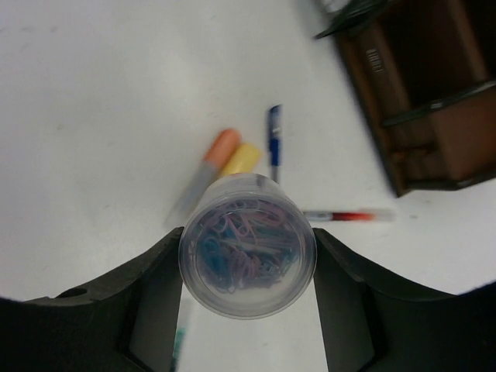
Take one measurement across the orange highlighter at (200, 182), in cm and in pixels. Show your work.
Physical size ~ 10.9 cm
Endpoints: (174, 221), (235, 130)
Size in the image = sqrt((235 - 174)**2 + (221 - 130)**2) = 110 px
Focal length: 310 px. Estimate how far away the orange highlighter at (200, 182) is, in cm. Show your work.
Depth = focal length * physical size / size in the image = 310 * 10.9 / 110 = 30.7 cm
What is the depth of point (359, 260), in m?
0.10
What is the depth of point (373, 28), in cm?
29.6
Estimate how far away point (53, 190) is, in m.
0.28
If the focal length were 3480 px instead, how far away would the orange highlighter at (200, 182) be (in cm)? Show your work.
Depth = focal length * physical size / size in the image = 3480 * 10.9 / 110 = 344.8 cm
